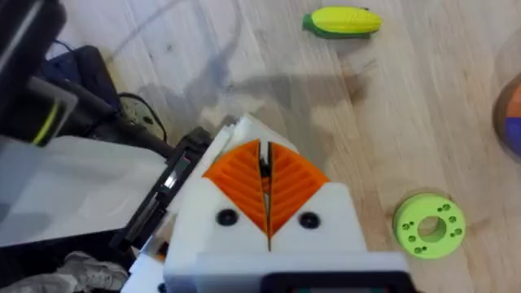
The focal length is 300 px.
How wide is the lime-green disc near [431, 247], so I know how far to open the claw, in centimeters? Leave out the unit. 9.1
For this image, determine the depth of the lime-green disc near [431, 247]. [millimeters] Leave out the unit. 394
